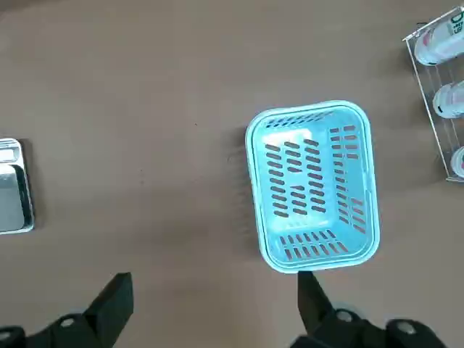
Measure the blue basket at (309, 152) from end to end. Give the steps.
True size ≈ 26.5 cm
Endpoints: (303, 107), (325, 268)
Size in pixels = √((325 − 303)² + (268 − 107)²) = 162 px
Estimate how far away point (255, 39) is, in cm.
57.5
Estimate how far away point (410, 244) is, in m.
0.61
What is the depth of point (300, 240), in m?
0.56
